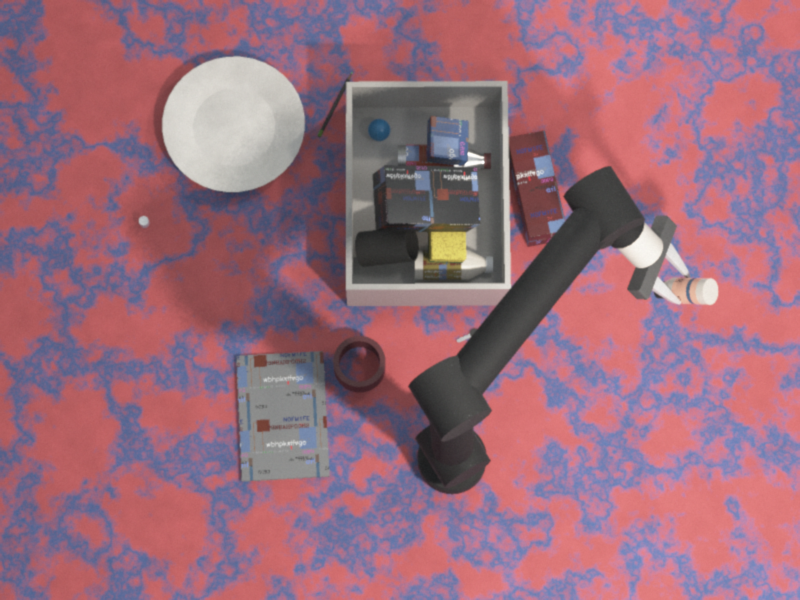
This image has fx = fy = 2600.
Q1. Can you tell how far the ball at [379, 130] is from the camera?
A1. I'd estimate 16.0 feet.

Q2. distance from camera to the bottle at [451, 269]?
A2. I'd say 15.8 feet.

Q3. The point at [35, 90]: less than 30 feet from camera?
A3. yep

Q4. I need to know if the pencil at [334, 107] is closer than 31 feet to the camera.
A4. yep

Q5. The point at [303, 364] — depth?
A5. The point at [303, 364] sits about 15.8 feet away.

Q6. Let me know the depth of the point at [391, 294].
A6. It's 15.6 feet away.

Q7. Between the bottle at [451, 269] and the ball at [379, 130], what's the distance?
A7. 1.0 feet

